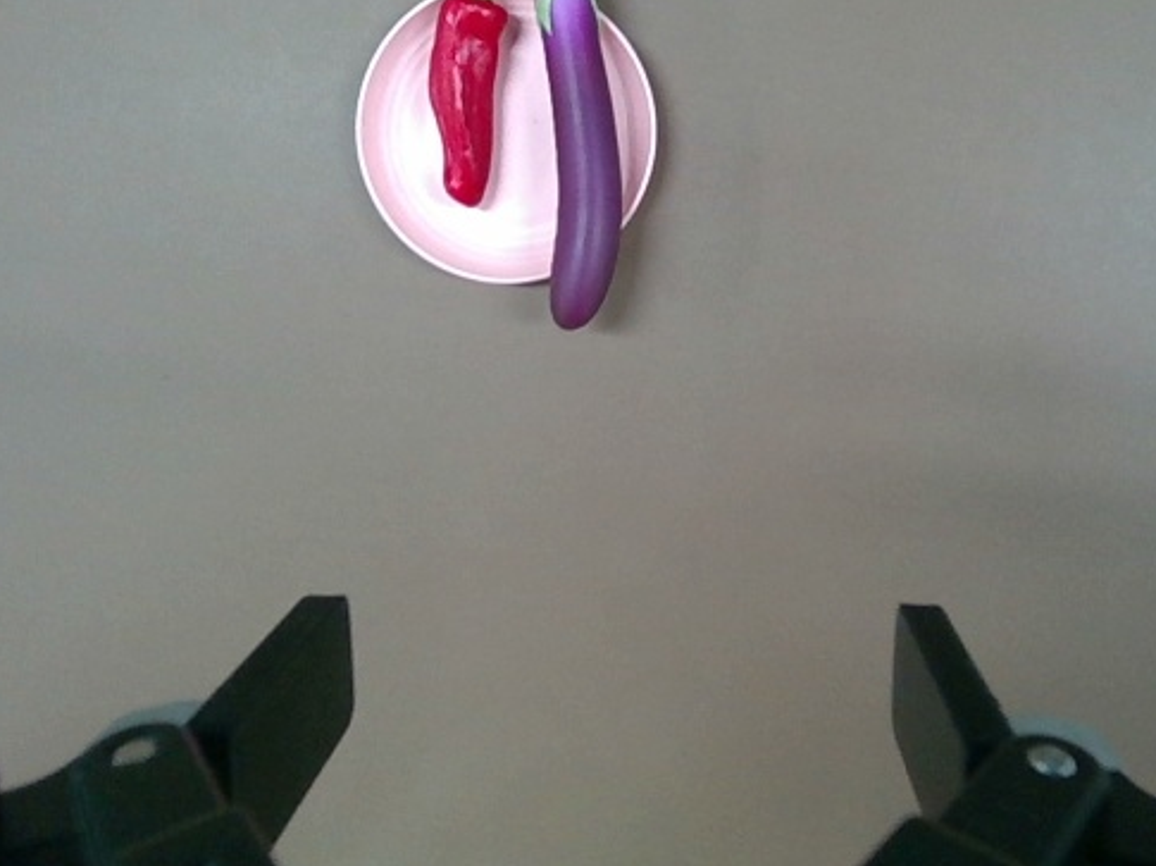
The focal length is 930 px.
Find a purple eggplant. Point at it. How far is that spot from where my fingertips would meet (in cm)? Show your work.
Where the fingertips would meet: at (624, 658), depth ≈ 16.4 cm
Purple eggplant: at (587, 239), depth ≈ 56.0 cm
Ahead = object depth − fingertip depth = 56.0 − 16.4 = 39.6 cm
Right of the fingertips ≈ -4.7 cm
Down from the fingertips ≈ -10.4 cm
Distance = √(ahead² + right² + down²) = √(39.6² + (-4.7)² + (-10.4)²) = 41.2 cm
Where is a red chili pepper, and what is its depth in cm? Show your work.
Position in the image: (470, 22)
Edge pixels: (433, 57), (496, 68)
Span in the image = √((496 − 433)² + (68 − 57)²) = 64 px
Actual span ≈ 4.0 cm
Distance from the camera = focal length × actual span / span in the image = 930 × 4.0 / 64 = 58.1 cm
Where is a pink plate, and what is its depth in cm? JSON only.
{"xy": [496, 239], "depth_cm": 62.6}
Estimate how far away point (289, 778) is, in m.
0.128
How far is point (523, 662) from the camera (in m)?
0.657
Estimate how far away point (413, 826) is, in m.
0.669
